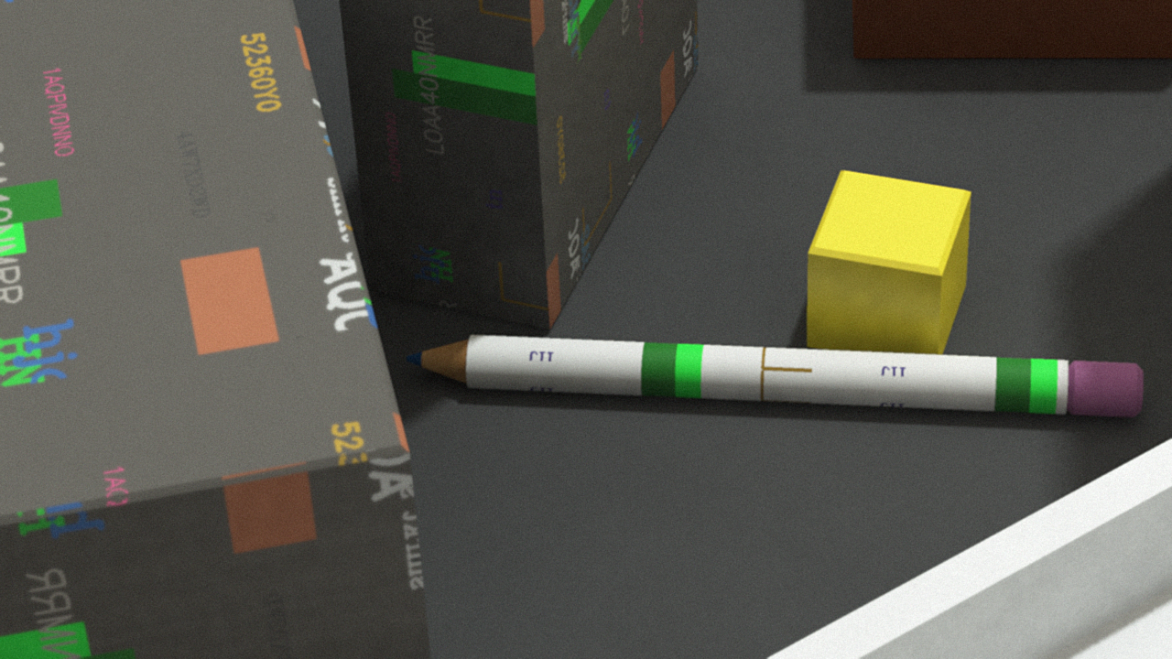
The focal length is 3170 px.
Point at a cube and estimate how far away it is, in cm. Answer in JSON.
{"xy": [887, 266], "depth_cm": 47.6}
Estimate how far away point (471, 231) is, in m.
0.489
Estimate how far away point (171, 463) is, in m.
0.376
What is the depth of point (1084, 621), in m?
0.439
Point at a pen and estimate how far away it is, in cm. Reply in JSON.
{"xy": [791, 375], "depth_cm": 47.8}
